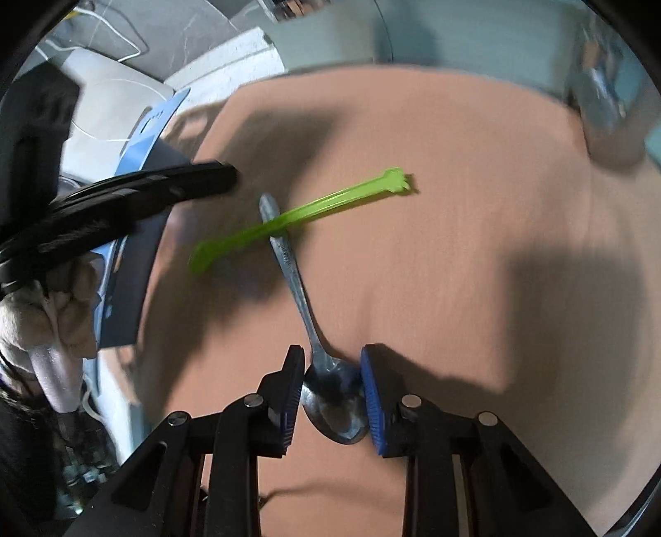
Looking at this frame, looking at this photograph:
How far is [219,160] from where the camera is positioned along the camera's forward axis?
20.3 cm

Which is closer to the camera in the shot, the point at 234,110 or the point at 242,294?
the point at 242,294

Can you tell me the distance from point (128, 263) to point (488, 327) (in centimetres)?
31.3

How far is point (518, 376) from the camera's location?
91mm

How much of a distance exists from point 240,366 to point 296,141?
6.41 inches

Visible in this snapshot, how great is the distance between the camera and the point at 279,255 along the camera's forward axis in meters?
0.15

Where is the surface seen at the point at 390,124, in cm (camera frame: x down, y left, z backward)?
(-10.2, -3.7, -13.3)

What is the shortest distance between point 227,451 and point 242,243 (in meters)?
0.14

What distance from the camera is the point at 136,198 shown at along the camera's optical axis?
82mm

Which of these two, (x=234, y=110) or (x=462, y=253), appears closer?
(x=462, y=253)

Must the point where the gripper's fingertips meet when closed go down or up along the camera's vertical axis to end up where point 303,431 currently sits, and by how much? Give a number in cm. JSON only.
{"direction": "down", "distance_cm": 4.8}

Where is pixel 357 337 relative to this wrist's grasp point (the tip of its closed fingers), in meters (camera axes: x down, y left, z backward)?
(-0.011, -0.012, 0.003)

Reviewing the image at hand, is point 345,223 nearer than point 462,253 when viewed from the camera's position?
No

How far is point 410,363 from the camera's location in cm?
11.4

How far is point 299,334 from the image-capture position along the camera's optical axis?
14.0 cm

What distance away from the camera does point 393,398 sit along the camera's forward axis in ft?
0.24

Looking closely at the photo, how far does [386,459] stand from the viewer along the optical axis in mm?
111

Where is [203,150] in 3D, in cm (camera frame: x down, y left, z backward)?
(-14.7, 13.8, -22.3)

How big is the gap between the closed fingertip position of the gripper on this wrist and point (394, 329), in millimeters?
35

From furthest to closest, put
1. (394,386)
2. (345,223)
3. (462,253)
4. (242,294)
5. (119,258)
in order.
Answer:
(119,258) → (242,294) → (345,223) → (462,253) → (394,386)

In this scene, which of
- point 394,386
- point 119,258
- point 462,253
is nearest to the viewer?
point 394,386

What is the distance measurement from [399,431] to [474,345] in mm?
63

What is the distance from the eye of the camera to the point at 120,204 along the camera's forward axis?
0.07 metres

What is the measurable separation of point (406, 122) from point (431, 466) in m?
0.17

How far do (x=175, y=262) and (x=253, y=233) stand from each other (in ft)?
0.37

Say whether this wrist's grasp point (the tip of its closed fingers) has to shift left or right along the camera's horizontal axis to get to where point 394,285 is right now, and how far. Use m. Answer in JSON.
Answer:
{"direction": "right", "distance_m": 0.030}

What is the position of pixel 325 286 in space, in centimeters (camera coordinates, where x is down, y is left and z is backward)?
(0.0, 0.3, -13.7)
